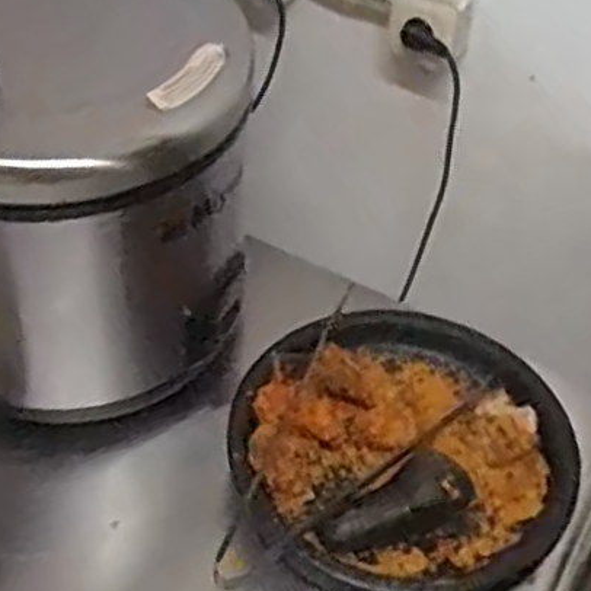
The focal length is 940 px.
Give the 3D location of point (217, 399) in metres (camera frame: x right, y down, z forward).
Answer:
(-0.086, 0.115, 1.033)

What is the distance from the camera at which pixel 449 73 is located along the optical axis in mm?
1119

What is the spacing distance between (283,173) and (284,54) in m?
0.155

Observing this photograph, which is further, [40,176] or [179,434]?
[179,434]

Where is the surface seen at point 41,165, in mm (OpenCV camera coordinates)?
(-195, -100, 721)

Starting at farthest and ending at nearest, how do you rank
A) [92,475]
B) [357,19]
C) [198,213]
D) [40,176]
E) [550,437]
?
[357,19]
[92,475]
[550,437]
[198,213]
[40,176]

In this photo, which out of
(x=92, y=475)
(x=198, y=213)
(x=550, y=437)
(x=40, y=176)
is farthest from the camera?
(x=92, y=475)

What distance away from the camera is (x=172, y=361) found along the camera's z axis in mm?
940

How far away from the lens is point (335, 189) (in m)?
1.259

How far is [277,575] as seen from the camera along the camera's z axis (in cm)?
85.5

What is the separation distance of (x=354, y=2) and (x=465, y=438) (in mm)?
540

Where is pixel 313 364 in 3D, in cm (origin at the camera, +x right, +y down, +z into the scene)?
(1.8, 7.1, 96.1)

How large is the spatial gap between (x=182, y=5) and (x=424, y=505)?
56.4 centimetres

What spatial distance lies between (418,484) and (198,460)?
0.297 metres

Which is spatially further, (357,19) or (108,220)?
(357,19)

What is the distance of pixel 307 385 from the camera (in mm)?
942

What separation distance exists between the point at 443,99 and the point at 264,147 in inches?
9.77

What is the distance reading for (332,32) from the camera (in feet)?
3.871

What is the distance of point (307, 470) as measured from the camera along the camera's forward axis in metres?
0.900

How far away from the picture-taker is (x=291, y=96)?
4.036 ft

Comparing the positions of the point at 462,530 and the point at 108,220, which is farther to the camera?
the point at 462,530

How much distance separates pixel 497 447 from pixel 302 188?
1.594 ft

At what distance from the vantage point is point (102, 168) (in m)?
0.738
